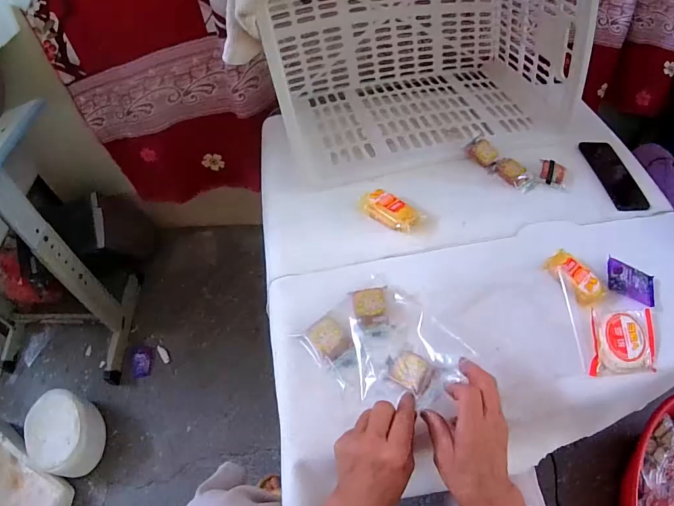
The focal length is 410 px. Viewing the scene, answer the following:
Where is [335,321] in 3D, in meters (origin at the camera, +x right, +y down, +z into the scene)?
(-0.001, 0.080, 0.471)

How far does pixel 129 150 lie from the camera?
0.900 metres

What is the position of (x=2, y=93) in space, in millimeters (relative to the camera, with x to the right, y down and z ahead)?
(-683, -363, 579)

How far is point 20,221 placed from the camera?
612mm

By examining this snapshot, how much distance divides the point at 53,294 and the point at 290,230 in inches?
34.46

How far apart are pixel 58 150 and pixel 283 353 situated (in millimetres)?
832

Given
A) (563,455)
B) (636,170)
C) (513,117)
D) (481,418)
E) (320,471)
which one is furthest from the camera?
(563,455)

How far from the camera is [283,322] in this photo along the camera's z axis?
0.493 metres

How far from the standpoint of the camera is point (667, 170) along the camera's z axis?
55.2cm

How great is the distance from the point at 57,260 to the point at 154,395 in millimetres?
410

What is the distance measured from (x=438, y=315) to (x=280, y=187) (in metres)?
0.323

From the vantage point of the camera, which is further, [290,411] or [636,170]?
[636,170]

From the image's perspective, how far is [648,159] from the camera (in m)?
0.576

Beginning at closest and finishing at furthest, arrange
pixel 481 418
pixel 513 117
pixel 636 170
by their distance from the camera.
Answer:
pixel 481 418
pixel 636 170
pixel 513 117

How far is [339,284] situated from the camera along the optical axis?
50.3 centimetres

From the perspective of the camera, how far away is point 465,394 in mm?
341

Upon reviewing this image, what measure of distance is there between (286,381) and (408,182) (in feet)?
1.111

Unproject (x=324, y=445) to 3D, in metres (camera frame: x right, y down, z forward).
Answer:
(-0.012, 0.202, 0.395)

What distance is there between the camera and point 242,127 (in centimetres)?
89.6

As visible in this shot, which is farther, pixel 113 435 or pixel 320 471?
pixel 113 435

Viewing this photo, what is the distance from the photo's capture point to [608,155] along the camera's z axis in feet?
3.295

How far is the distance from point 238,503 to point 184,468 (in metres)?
0.528
